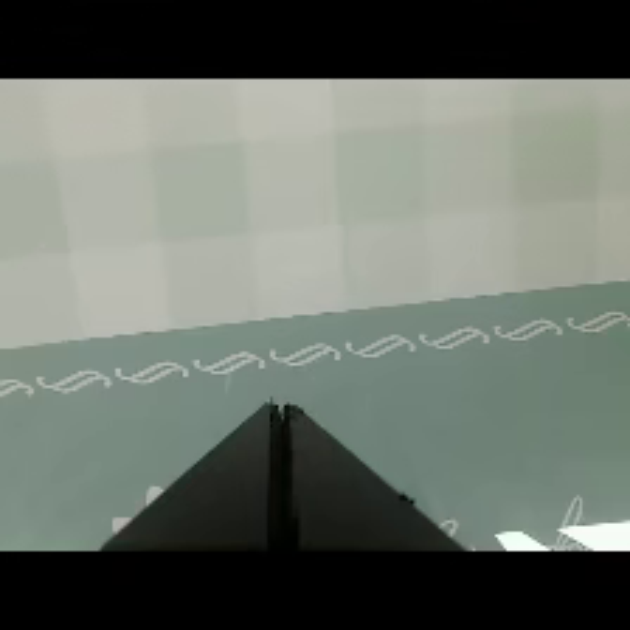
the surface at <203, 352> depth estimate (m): 0.31
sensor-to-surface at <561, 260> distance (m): 0.31
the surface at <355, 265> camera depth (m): 0.31
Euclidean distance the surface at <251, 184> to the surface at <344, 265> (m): 0.06
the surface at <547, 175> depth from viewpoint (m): 0.30
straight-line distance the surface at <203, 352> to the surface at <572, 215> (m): 0.18
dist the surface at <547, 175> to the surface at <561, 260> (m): 0.04
